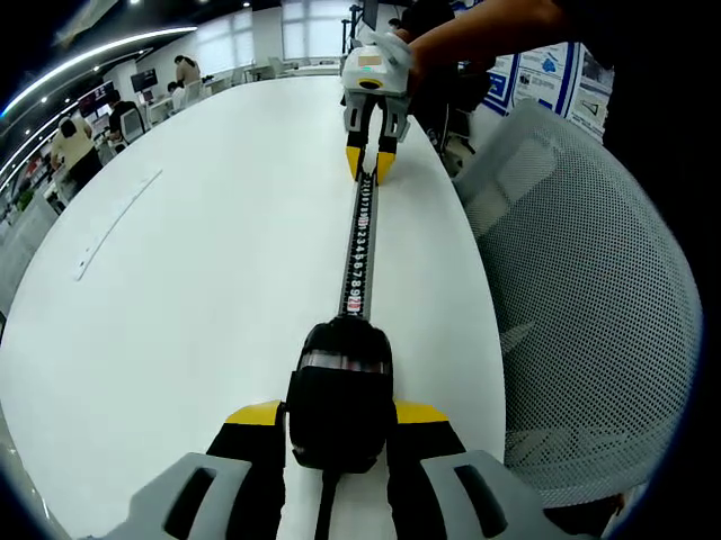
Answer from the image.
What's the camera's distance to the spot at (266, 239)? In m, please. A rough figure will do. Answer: The spot at (266, 239) sits 0.25m from the camera.
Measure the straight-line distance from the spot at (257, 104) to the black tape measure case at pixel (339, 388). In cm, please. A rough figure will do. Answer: The 3D distance between the spot at (257, 104) and the black tape measure case at pixel (339, 388) comes to 95cm.
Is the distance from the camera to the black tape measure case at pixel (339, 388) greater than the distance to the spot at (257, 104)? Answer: Nope
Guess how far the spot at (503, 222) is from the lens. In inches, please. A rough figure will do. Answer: The camera is separated from the spot at (503, 222) by 10in.
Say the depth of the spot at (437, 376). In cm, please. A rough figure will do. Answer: The spot at (437, 376) lies at roughly 17cm from the camera.
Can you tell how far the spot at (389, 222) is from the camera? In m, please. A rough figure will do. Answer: Seen from the camera, the spot at (389, 222) lies at a depth of 0.27m.
